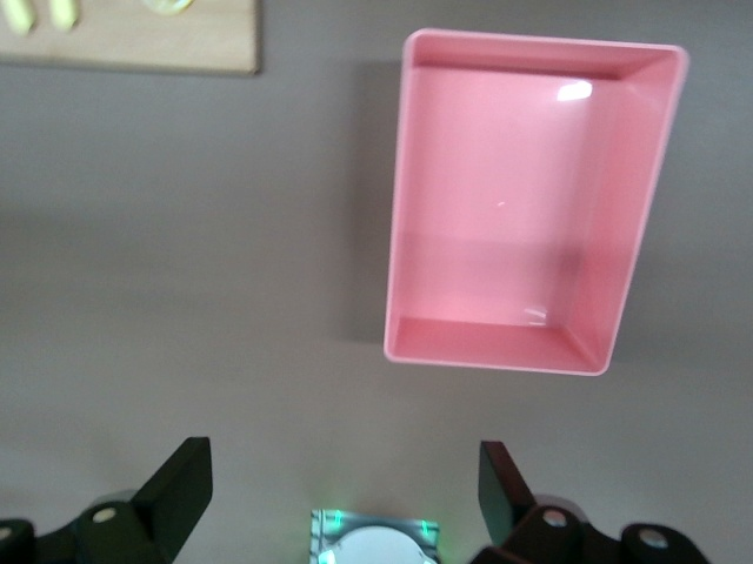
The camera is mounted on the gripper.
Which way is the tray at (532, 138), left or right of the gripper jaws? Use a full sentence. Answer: With the gripper as reference, the tray at (532, 138) sits to the right.
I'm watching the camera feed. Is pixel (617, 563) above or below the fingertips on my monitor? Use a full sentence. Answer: Pixel (617, 563) appears below the fingertips in the image.
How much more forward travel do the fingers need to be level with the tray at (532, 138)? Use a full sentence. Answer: In the gripper's forward direction, the gap from the tips to the tray at (532, 138) measures 36.4 centimeters.
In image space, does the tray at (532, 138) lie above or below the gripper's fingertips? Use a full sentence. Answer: In the frame, the tray at (532, 138) is above the gripper's fingertips.
